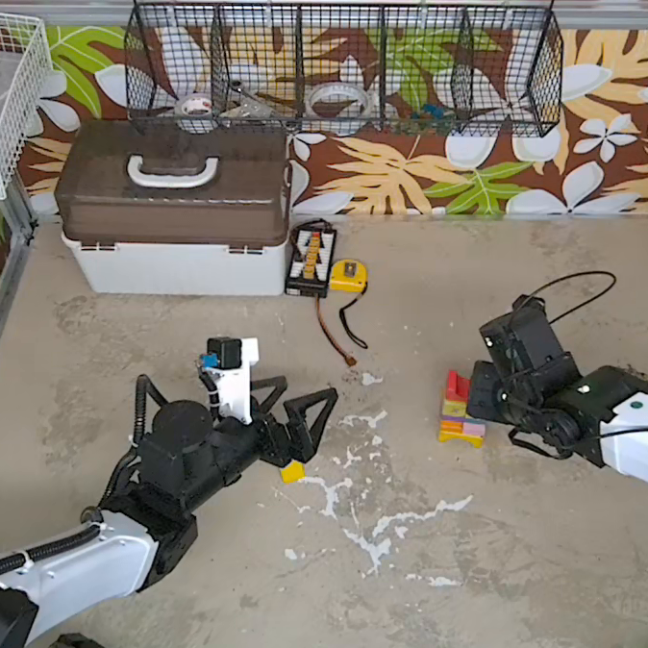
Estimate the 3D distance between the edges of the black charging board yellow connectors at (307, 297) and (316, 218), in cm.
15.2
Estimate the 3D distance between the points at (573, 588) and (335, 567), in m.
0.288
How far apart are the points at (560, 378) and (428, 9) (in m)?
0.531
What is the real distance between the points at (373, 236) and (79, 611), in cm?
80.0
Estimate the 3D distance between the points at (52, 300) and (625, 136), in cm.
95.5
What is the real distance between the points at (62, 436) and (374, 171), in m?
0.639
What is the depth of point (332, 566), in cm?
86.3
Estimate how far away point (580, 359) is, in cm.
104.9
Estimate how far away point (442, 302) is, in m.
1.111
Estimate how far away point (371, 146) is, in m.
1.149
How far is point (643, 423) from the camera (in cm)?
57.5
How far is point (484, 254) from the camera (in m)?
1.185
